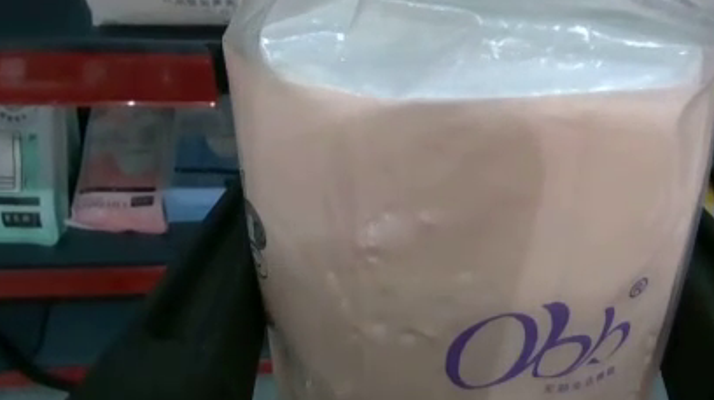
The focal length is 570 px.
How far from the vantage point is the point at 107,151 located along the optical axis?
81.4 centimetres

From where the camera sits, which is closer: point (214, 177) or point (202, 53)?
point (202, 53)

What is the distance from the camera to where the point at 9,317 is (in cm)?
110.0

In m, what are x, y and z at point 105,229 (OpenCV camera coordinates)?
(-0.333, 0.040, 0.790)

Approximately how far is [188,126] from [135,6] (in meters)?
0.47

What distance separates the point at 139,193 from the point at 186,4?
459 millimetres

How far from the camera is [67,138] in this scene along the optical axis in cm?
78.9

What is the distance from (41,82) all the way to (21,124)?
39.0cm

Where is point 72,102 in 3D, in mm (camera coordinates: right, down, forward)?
(-202, -70, 424)

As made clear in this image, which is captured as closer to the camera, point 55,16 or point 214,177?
point 55,16

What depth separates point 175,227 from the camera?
2.626 ft

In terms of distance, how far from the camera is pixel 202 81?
421 millimetres

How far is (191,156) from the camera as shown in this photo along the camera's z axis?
810 millimetres

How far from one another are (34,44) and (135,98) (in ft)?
0.23

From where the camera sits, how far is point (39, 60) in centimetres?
40.2

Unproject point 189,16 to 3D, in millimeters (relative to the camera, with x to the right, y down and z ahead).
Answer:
(-111, -121, 388)

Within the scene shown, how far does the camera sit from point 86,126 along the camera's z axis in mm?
829

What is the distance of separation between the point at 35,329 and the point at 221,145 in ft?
1.89

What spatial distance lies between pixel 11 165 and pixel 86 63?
42.8cm

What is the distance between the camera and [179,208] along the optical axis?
78.7cm
